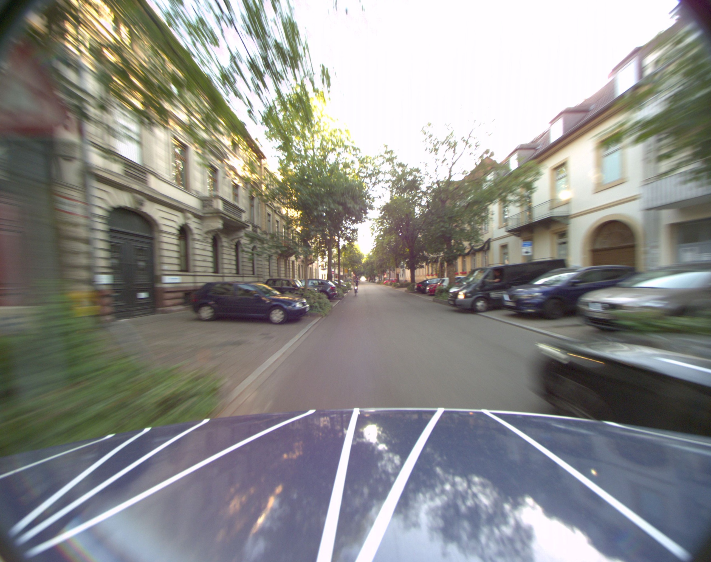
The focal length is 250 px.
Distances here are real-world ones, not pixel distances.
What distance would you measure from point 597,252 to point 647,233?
8.07 feet

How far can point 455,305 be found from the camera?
10819 mm

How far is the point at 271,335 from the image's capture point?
768 cm

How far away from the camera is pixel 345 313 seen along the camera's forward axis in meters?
12.4

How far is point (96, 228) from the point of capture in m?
7.83

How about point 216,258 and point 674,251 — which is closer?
point 674,251

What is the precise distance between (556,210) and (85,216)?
21.2 metres

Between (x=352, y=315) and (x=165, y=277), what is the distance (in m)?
8.10

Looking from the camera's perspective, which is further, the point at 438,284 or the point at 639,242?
the point at 438,284

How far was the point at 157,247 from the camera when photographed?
33.7ft

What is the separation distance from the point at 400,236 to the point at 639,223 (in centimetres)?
1688

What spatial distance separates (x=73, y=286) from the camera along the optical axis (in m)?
7.11

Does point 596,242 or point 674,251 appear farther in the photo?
point 596,242

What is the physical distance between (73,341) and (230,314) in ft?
21.0

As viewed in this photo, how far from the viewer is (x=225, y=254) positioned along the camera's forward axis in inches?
597

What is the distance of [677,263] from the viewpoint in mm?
9280

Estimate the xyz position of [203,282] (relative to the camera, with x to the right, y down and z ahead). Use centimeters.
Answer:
(-796, -8, 1298)

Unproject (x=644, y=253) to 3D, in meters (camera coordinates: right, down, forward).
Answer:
(11.54, -1.21, 10.04)

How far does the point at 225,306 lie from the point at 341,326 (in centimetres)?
404

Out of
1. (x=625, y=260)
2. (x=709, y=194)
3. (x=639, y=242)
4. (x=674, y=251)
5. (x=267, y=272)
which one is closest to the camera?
(x=709, y=194)

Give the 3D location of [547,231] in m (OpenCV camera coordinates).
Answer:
(11.66, -3.23, 15.31)

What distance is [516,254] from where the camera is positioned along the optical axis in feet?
60.8

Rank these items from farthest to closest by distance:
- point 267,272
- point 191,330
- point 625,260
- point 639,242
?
1. point 267,272
2. point 625,260
3. point 639,242
4. point 191,330
